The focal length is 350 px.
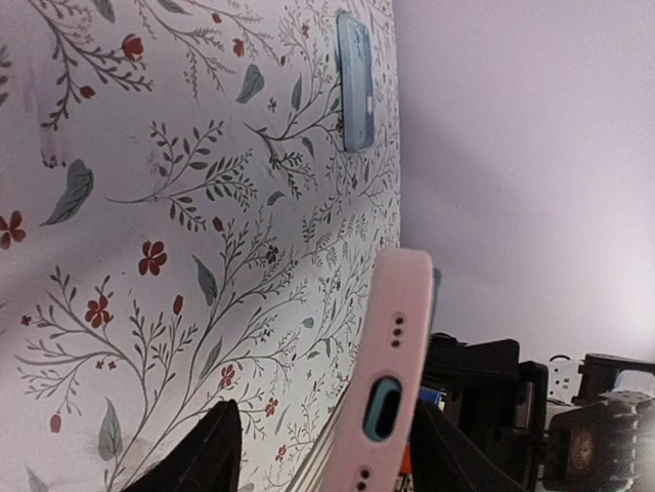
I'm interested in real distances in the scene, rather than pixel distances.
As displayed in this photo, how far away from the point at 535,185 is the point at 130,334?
672 mm

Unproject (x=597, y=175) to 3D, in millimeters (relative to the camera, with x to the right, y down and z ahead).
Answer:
(517, -124, 515)

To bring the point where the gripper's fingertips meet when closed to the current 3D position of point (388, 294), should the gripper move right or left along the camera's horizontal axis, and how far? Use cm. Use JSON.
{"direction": "right", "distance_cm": 1.7}

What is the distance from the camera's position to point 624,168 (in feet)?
1.59

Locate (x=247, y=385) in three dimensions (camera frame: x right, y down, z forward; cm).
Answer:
(-5.3, 9.8, 22.1)

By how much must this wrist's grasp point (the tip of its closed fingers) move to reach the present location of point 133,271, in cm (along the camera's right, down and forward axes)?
(-8.2, -3.9, 4.1)

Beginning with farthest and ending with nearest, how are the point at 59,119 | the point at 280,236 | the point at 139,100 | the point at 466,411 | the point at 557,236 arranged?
1. the point at 557,236
2. the point at 280,236
3. the point at 466,411
4. the point at 139,100
5. the point at 59,119

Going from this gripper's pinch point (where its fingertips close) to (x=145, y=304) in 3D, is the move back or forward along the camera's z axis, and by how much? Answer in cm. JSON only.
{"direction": "forward", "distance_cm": 4.8}

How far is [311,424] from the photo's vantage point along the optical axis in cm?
33.4

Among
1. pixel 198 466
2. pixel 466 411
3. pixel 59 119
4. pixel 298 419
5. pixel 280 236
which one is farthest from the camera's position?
pixel 298 419

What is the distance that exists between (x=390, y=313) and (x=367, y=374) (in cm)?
1.8

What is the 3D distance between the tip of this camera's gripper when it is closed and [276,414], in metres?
0.20

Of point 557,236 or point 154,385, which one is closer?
point 154,385

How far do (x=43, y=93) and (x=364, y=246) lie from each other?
39.6 cm

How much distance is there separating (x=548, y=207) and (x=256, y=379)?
24.12 inches

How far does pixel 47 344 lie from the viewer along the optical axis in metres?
0.10

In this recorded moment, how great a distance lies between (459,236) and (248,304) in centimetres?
55.6

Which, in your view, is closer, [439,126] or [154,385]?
[154,385]

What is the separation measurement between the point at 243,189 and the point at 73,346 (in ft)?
0.42

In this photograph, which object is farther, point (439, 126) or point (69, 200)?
point (439, 126)

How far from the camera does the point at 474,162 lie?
1.994 feet

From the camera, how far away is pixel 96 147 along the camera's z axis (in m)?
0.11

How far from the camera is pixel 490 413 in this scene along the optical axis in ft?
0.54

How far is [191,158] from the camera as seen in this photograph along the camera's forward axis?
16.1 centimetres

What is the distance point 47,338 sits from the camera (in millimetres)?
96

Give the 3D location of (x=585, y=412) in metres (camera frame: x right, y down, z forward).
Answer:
(0.101, 0.066, 0.097)

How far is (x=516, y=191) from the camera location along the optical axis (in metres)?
0.59
